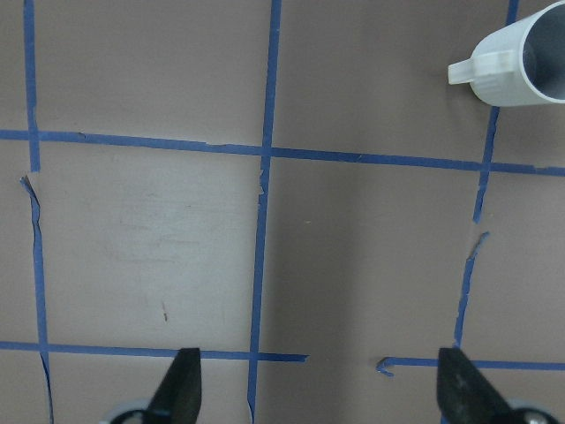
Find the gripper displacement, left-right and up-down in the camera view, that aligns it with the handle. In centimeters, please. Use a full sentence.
Move the gripper 16.7 cm to the right and 16.4 cm up.
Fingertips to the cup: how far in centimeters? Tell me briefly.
I'd put it at 31.2 cm.
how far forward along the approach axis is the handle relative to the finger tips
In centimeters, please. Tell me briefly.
The handle is 20.7 cm ahead.
